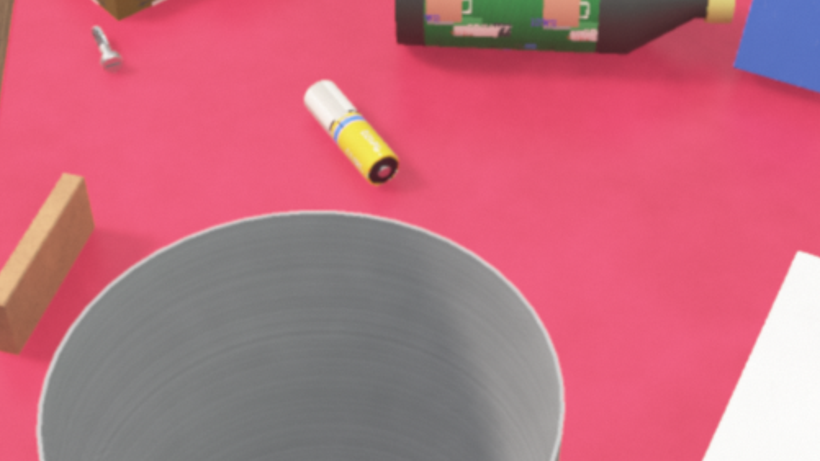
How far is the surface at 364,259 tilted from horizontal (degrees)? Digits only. 88
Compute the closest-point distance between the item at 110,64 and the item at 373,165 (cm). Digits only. 10
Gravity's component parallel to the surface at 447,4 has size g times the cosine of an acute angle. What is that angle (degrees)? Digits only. 18
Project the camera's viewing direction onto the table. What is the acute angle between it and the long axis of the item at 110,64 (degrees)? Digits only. 23
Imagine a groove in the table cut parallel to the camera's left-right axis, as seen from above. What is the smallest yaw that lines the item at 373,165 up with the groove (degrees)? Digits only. 60
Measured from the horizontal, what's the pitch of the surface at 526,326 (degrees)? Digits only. 89
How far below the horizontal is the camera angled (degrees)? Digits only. 45
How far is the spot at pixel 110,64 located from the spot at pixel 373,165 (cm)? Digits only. 17
